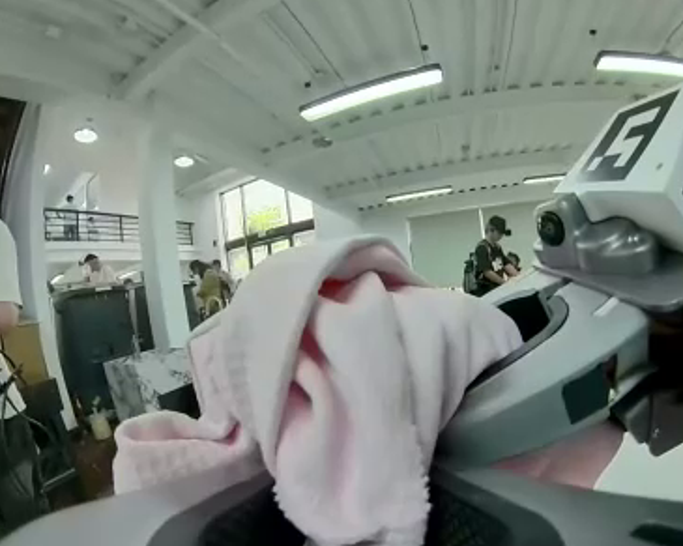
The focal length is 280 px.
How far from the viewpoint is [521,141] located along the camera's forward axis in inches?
138.43

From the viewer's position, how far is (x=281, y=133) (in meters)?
3.122

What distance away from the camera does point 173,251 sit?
2.093m

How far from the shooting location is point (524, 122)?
3.009 metres

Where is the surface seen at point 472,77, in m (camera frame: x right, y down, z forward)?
(1.181, -1.861, 2.286)

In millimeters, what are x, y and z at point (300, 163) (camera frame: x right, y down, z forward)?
(-578, -1555, 3938)

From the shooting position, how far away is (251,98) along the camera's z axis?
2.403m

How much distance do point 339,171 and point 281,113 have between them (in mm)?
1770

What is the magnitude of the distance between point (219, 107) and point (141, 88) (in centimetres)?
83.8

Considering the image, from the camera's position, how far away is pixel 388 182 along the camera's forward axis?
4786 mm

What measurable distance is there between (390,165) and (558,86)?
8.434 ft

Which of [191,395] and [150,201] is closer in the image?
[191,395]

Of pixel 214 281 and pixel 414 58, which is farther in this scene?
pixel 214 281

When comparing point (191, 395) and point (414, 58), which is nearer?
point (191, 395)

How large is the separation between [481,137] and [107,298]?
14.691 feet

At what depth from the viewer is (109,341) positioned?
5.649 feet

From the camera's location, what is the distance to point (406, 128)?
296.2cm

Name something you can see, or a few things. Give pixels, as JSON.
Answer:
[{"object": "cloth", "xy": [350, 404]}]
